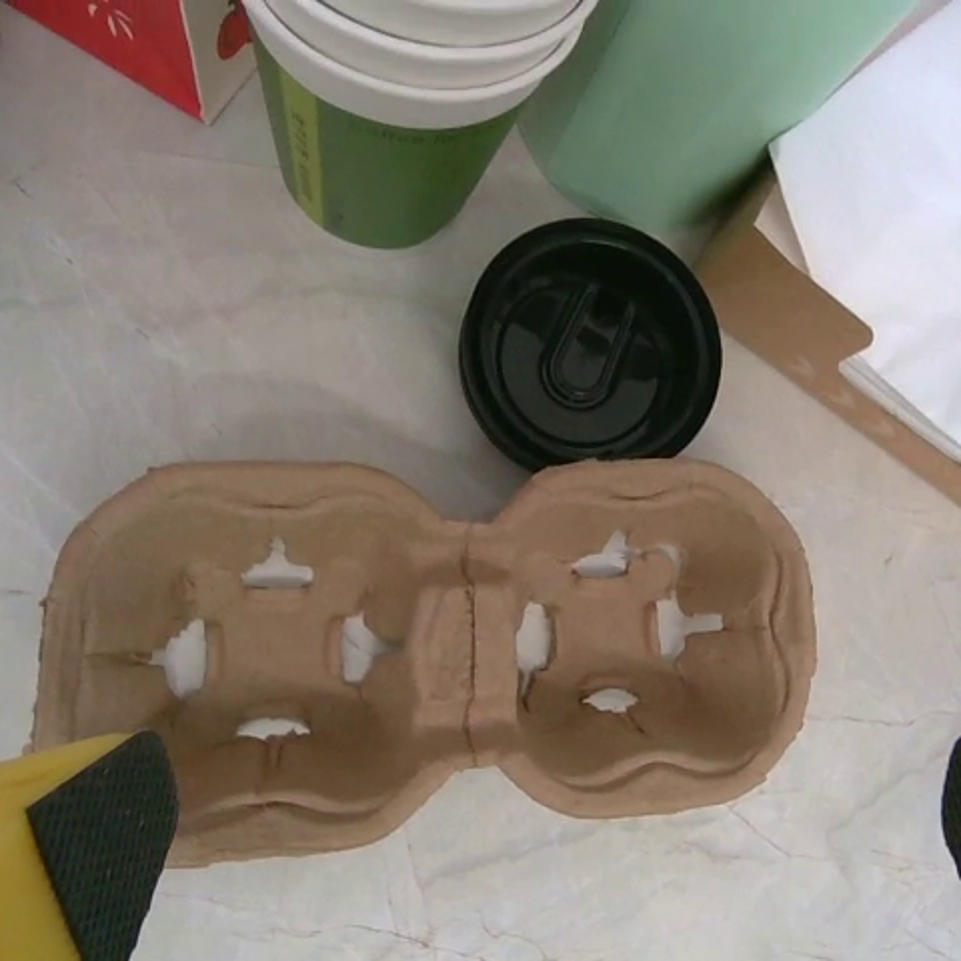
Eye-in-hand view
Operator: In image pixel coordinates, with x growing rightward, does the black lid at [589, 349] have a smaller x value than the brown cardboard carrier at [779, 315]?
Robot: Yes
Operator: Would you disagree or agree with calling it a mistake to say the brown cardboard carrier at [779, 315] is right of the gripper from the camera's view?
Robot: Disagree
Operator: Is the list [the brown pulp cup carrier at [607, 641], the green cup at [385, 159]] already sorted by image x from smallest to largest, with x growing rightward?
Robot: No
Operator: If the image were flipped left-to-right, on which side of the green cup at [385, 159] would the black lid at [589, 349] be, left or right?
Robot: Left
